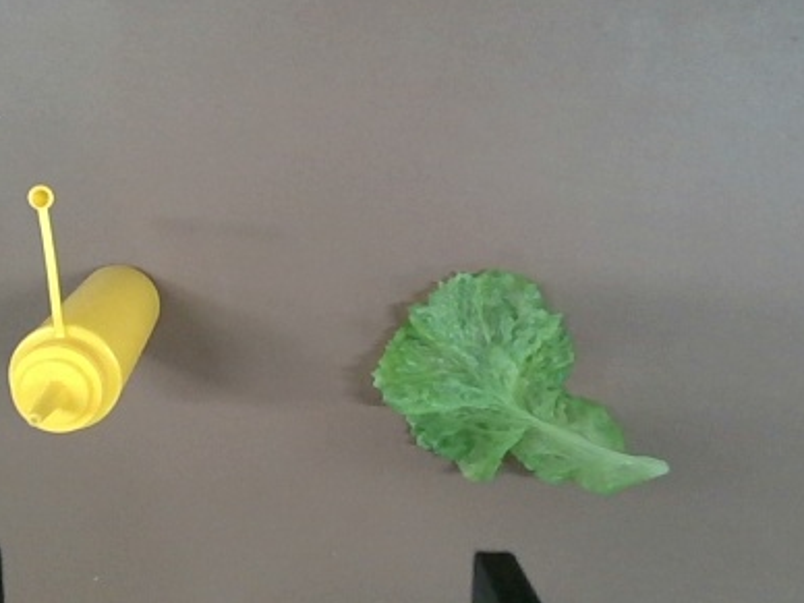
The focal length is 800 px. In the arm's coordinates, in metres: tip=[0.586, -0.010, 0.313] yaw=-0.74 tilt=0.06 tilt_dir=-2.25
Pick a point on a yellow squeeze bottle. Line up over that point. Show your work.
Yellow squeeze bottle: pixel (69, 371)
Going straight down, the gripper lands at: (271, 287)
Offset right in the image ≈ -0.079 m
Offset up in the image ≈ -0.006 m
Image right, in the arm's axes = (cos(yaw), sin(yaw)) = (cos(-0.74), sin(-0.74)) = (0.738, -0.674)
Image up, in the arm's axes = (-sin(yaw), cos(yaw)) = (0.674, 0.738)
Move = offset right · image right + offset up · image up = -0.079 · (0.738, -0.674) + (-0.006) · (0.674, 0.738) = (-0.062, 0.049) m
Target = tip + move = (0.586, -0.010) + (-0.062, 0.049) = (0.524, 0.039) m
Distance to move = √((-0.062)² + 0.049²) = 0.079 m
Lined up to begin with (within 0.02 m)? 0.079 ≥ 0.02, so no
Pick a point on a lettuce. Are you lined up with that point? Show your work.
Lettuce: pixel (473, 367)
Going straight down, the gripper lands at: (271, 287)
Offset right in the image ≈ 0.115 m
Offset up in the image ≈ -0.045 m
Image right, in the arm's axes = (cos(yaw), sin(yaw)) = (cos(-0.74), sin(-0.74)) = (0.738, -0.674)
Image up, in the arm's axes = (-sin(yaw), cos(yaw)) = (0.674, 0.738)
Move = offset right · image right + offset up · image up = 0.115 · (0.738, -0.674) + (-0.045) · (0.674, 0.738) = (0.055, -0.111) m
Target = tip + move = (0.586, -0.010) + (0.055, -0.111) = (0.641, -0.121) m
Distance to move = √(0.055² + (-0.111)²) = 0.124 m
Lined up (within 0.02 m)? 0.124 ≥ 0.02, so no
